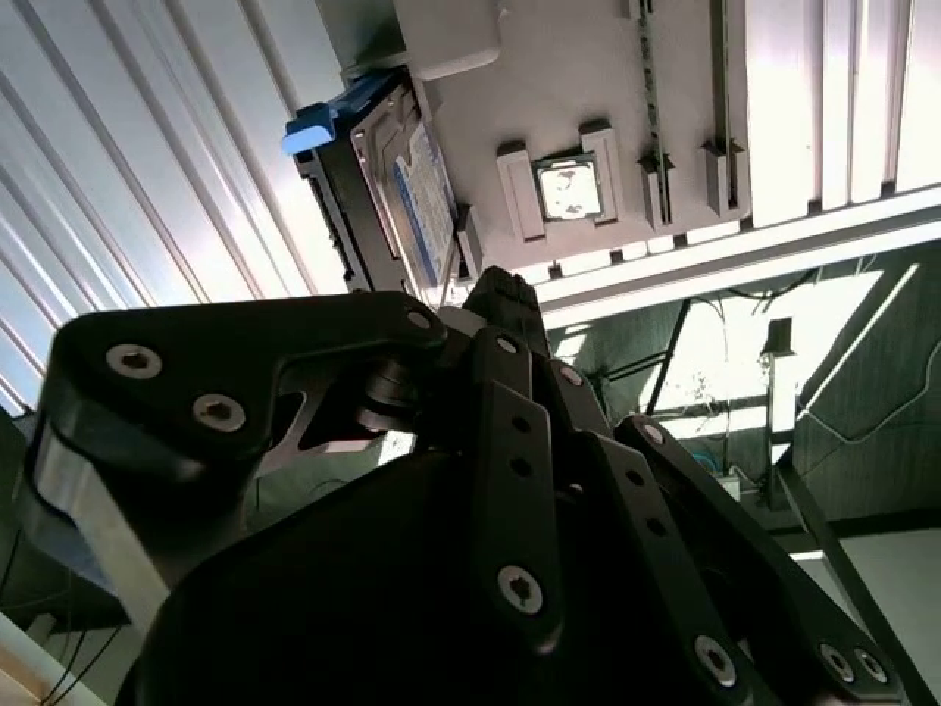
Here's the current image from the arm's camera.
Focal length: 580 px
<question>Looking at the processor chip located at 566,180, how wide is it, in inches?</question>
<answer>1.3 inches</answer>
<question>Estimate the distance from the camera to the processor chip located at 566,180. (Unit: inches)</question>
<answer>13.1 inches</answer>
